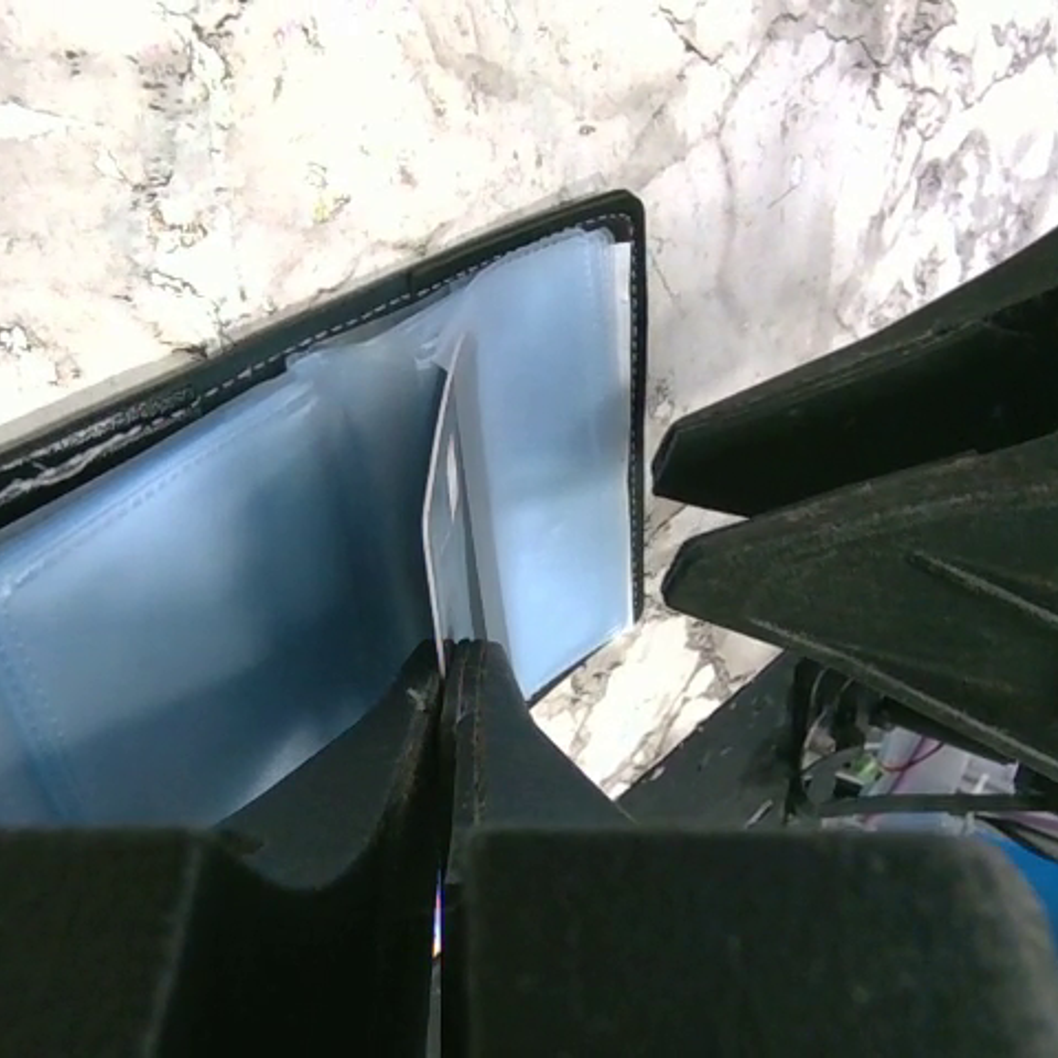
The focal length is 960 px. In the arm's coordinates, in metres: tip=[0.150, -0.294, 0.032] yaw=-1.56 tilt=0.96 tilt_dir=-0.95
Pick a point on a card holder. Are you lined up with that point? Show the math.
Card holder: at (95, 627)
Spot straight below the gripper: (376, 627)
Error right in the image ≈ -0.046 m
Error up in the image ≈ 0.017 m
Image right, in the arm's axes = (cos(yaw), sin(yaw)) = (cos(-1.56), sin(-1.56)) = (0.011, -1.000)
Image up, in the arm's axes = (-sin(yaw), cos(yaw)) = (1.000, 0.011)
Move = error right * image right + error up * image up = -0.046 * (0.011, -1.000) + 0.017 * (1.000, 0.011) = (0.016, 0.046) m
New position = tip + move = (0.150, -0.294) + (0.016, 0.046) = (0.166, -0.248) m
Length of the move = sqrt(0.016^2 + 0.046^2) = 0.049 m
Lined up (within 0.02 m)? 0.049 >= 0.02, so no
